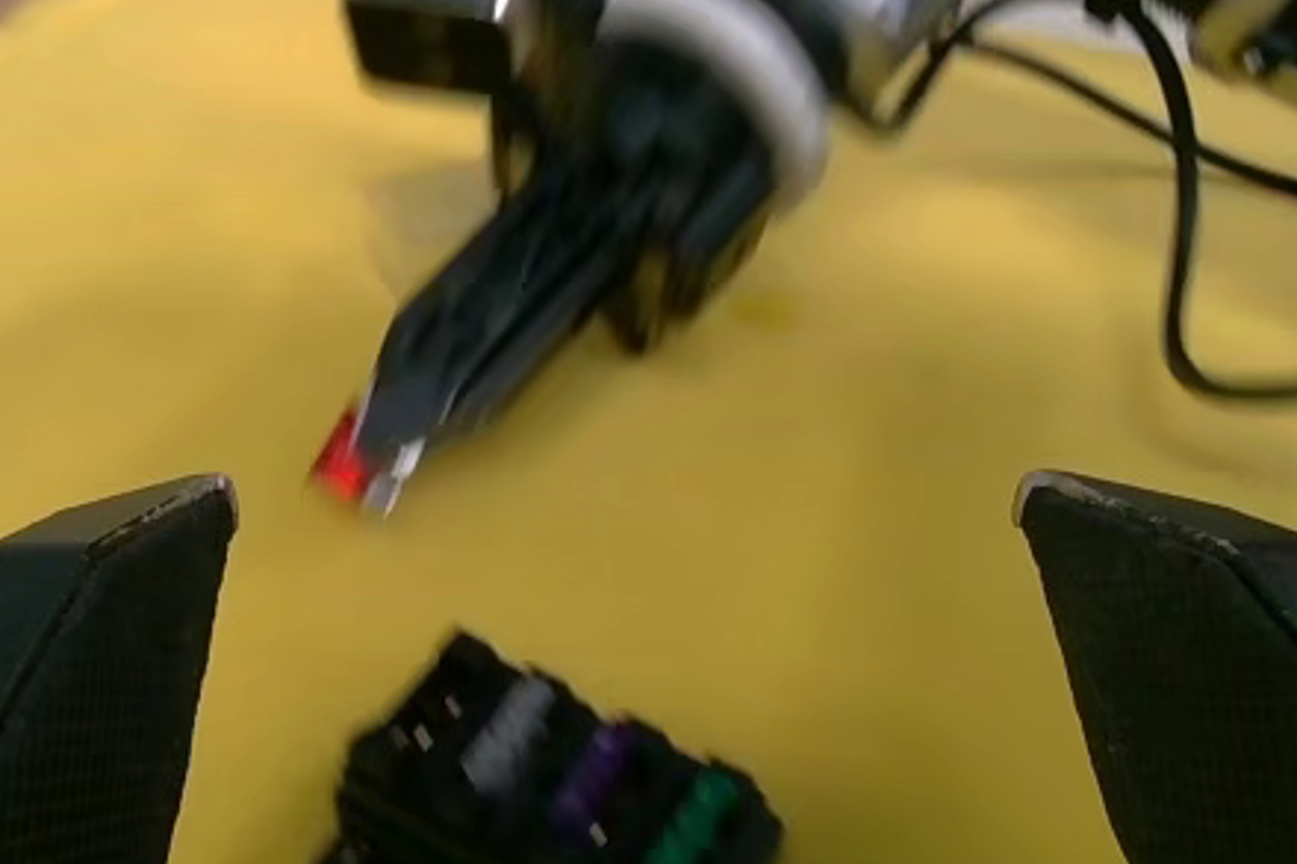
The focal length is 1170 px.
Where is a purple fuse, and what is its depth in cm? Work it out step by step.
Pixel: (596, 771)
Opposite edges: (572, 834), (609, 725)
Span in the image = √((609 − 572)² + (834 − 725)²) = 115 px
Actual span ≈ 1.8 cm
Distance from the camera = focal length × actual span ÷ span in the image = 1170 × 1.8 ÷ 115 = 18.3 cm
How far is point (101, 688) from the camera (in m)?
0.072
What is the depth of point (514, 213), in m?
0.247
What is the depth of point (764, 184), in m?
0.247
